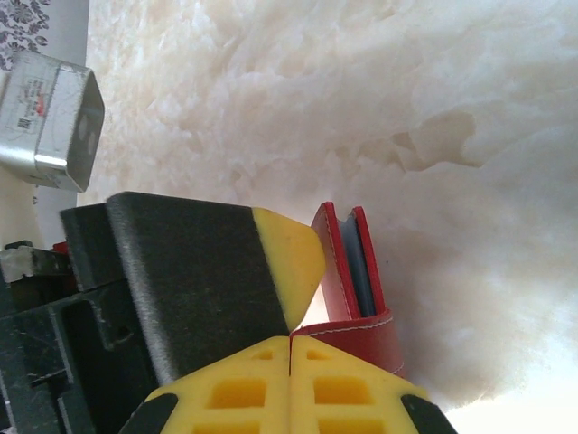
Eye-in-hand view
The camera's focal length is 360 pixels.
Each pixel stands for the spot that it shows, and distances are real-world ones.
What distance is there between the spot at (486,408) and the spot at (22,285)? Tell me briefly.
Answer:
They're about 181 millimeters apart.
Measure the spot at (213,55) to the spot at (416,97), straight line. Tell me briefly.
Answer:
Just about 190 millimeters.
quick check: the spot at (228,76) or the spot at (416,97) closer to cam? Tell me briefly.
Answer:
The spot at (416,97) is nearer.
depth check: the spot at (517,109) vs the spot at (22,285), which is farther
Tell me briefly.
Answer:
The farther one is the spot at (517,109).
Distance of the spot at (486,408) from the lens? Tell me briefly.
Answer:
152 millimeters, roughly.
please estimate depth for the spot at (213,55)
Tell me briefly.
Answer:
296 millimeters or so.
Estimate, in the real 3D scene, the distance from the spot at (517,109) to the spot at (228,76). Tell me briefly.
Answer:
Close to 207 millimeters.
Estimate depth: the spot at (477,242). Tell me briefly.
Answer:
Its depth is about 157 millimeters.
